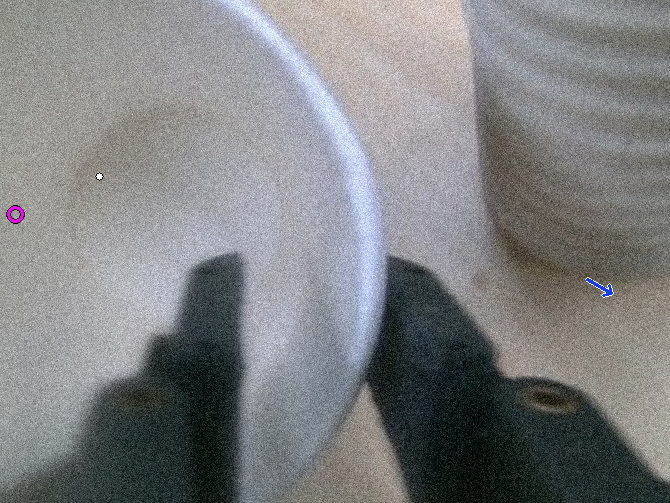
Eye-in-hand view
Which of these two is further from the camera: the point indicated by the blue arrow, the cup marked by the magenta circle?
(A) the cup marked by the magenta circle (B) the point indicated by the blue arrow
B
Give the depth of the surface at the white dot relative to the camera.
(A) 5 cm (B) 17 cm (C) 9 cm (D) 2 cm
B
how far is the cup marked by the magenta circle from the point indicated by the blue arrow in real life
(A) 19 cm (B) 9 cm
A
